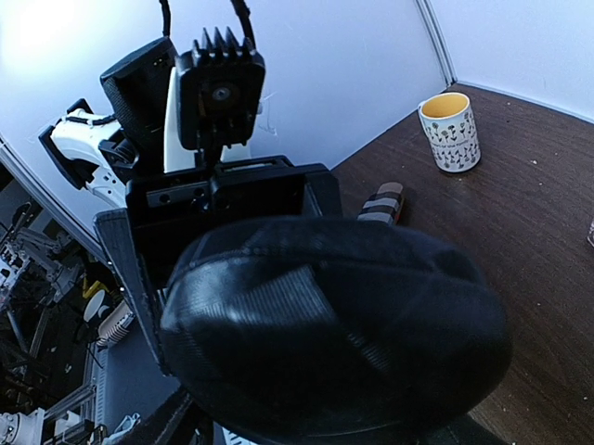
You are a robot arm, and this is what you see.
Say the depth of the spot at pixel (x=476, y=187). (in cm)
46.8

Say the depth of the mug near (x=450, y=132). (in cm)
45.2

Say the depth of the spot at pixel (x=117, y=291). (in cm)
79.3

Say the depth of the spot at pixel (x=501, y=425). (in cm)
23.2

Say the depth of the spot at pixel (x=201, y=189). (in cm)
17.0

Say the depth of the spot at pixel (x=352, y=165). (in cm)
69.1

